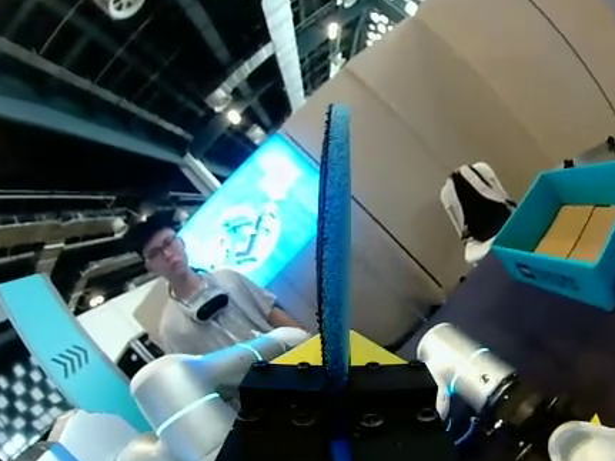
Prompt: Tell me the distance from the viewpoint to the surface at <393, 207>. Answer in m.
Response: I'd estimate 2.027 metres.

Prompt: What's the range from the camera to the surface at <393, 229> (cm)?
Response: Its depth is about 204.8 centimetres.

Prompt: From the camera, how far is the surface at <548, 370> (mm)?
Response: 395 millimetres from the camera.

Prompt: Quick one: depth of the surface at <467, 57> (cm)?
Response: Approximately 181.7 centimetres.

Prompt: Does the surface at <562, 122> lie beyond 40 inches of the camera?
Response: yes

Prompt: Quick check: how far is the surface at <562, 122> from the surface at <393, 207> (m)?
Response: The distance is about 1.591 metres.

